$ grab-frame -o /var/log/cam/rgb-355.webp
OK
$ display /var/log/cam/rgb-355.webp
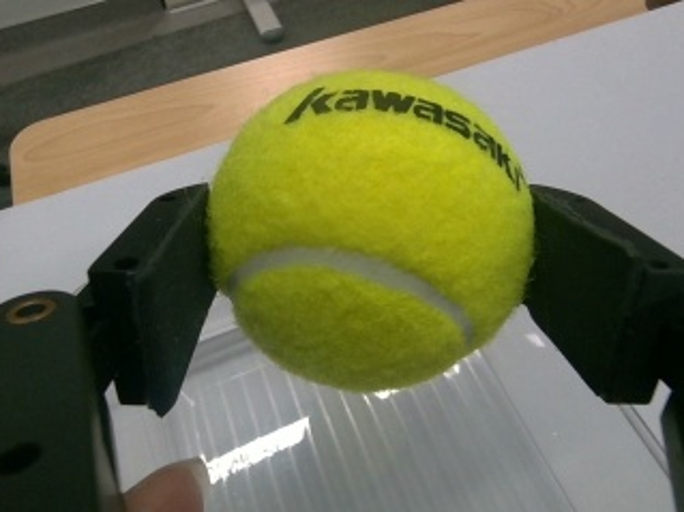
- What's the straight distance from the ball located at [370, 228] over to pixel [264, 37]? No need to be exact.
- roughly 60 in
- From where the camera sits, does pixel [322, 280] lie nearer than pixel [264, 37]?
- yes
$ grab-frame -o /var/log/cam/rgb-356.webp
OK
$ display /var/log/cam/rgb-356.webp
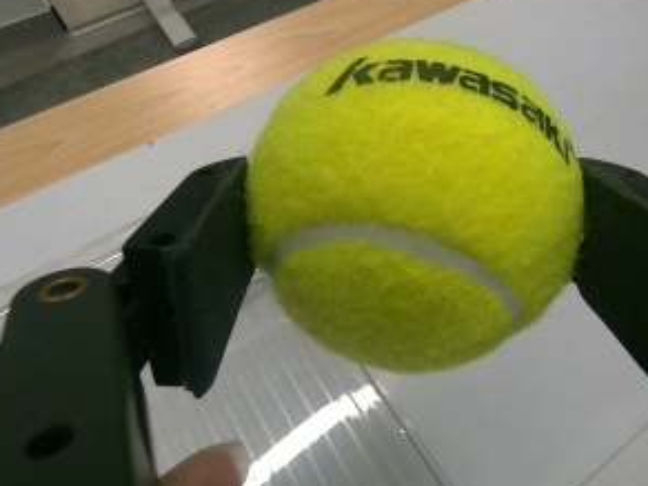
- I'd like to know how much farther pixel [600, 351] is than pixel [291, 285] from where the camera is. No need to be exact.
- roughly 5 in
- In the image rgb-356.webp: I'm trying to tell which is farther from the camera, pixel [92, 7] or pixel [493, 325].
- pixel [92, 7]
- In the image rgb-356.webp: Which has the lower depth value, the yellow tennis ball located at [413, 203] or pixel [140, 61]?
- the yellow tennis ball located at [413, 203]
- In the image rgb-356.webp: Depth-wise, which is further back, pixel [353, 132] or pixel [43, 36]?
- pixel [43, 36]
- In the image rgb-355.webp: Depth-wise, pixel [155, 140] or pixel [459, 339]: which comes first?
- pixel [459, 339]
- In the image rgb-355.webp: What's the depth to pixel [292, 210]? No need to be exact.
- roughly 3 in
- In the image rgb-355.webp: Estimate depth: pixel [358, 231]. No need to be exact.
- roughly 3 in
